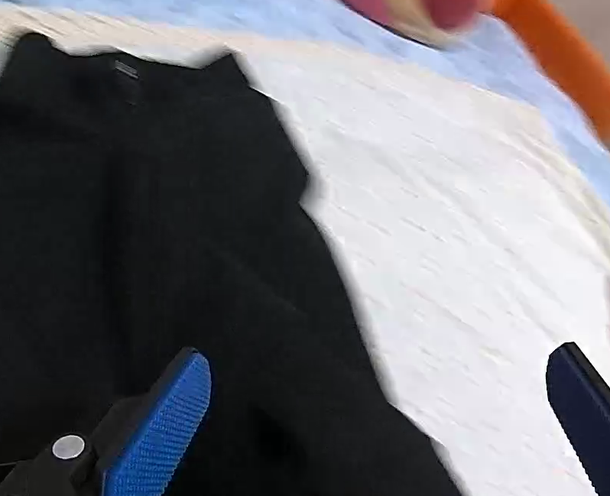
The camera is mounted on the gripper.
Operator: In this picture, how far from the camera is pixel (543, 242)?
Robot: Close to 0.505 m.
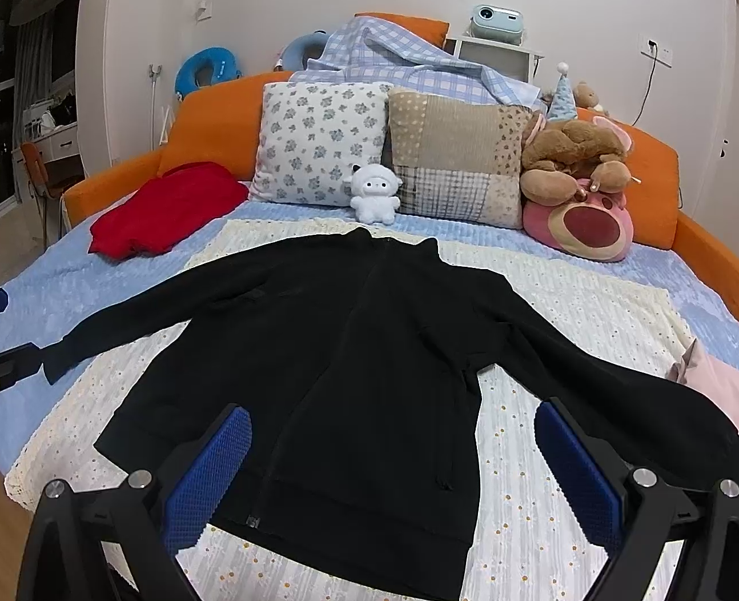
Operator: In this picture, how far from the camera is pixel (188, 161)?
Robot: Close to 1.104 m.
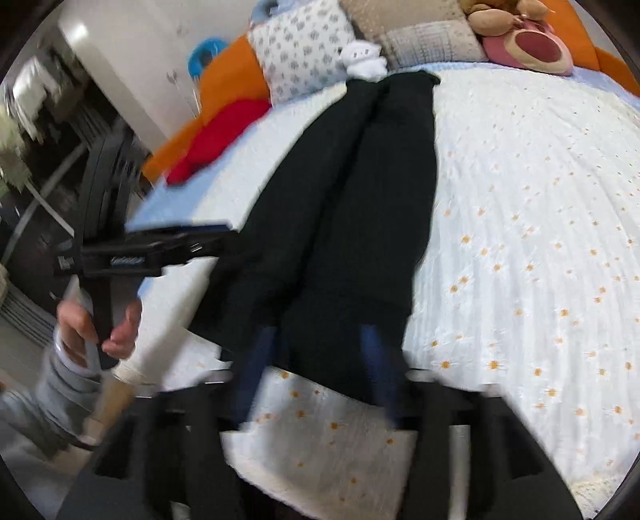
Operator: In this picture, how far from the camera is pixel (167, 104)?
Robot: Close to 1.075 m.
